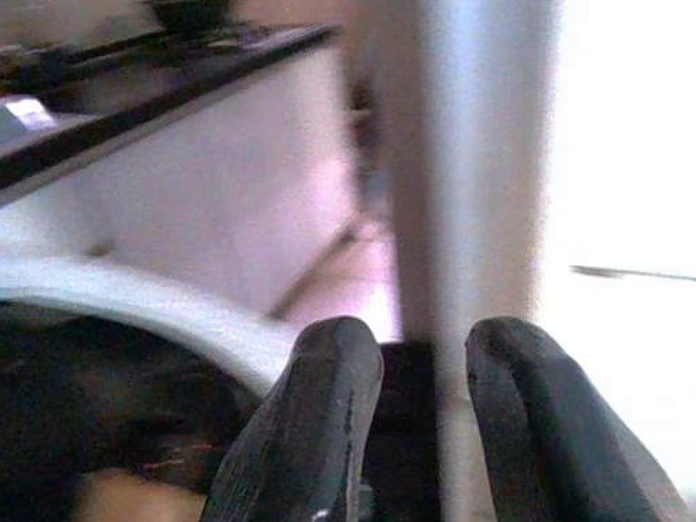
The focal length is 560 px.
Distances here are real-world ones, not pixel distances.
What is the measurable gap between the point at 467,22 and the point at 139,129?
2.679 ft

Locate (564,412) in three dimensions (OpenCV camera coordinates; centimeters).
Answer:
(2.7, 1.9, 6.6)

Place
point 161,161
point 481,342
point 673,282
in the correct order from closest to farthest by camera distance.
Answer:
point 481,342
point 673,282
point 161,161

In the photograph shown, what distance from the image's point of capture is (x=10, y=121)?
0.84 meters

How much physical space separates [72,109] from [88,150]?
0.10m

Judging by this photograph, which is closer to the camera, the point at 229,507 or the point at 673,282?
the point at 229,507

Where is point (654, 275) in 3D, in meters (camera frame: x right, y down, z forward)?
(0.139, 0.006, 0.246)

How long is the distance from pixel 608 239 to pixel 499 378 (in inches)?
7.35

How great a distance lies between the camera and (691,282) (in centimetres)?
24.2

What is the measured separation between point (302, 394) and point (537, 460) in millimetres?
30

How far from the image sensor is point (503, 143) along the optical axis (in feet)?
0.77

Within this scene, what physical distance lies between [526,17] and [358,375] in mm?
176

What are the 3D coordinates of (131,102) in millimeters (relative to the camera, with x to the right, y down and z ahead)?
(-348, -255, 924)

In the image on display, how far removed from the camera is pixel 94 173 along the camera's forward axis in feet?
2.88

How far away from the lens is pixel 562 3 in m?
0.20

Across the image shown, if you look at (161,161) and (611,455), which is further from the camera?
(161,161)

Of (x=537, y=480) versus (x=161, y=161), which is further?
(x=161, y=161)

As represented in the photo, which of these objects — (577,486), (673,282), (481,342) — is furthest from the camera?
(673,282)

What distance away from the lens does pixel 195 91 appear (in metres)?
1.01

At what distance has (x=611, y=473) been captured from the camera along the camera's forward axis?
59mm

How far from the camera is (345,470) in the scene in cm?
6.3

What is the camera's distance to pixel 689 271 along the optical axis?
0.24 m

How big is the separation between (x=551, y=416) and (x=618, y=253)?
0.20 metres
